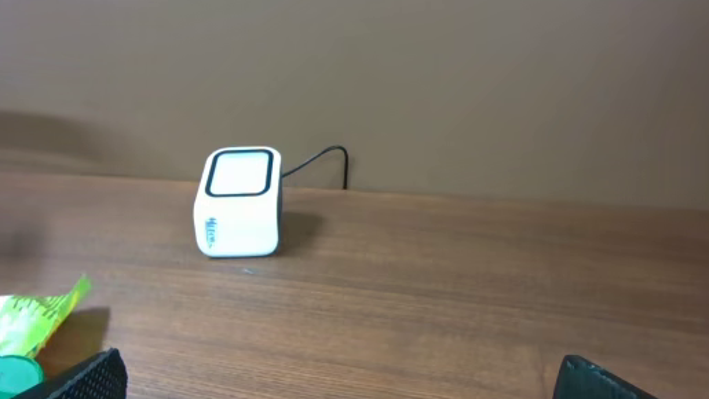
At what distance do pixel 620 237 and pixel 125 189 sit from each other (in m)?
0.665

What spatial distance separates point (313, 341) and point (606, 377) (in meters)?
0.304

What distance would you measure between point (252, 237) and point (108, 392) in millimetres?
388

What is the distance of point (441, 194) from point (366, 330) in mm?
296

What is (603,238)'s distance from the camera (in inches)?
19.93

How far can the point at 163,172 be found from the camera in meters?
0.691

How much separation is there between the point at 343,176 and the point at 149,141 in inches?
11.93

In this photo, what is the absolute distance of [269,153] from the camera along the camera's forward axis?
528 millimetres

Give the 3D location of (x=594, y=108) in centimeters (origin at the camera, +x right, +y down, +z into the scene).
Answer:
(28.5, -10.9, 54.3)

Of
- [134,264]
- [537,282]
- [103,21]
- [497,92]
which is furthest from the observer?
[103,21]

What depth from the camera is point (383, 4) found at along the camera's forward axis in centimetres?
53.1

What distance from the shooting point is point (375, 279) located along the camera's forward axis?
0.440 meters

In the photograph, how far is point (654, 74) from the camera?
0.517 m

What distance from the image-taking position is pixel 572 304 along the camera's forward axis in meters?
0.402

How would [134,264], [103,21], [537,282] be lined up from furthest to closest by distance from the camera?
[103,21] → [134,264] → [537,282]

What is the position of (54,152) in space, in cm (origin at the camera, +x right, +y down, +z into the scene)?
(-49.0, -7.7, 71.0)

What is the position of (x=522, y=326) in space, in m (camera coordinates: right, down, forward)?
(0.141, 0.107, 0.376)

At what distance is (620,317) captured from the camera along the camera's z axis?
1.267ft

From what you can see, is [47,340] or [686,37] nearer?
[47,340]

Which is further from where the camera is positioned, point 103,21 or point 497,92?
point 103,21

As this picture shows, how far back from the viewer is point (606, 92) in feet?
1.750

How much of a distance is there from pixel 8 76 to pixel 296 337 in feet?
2.097

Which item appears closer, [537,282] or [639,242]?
[537,282]
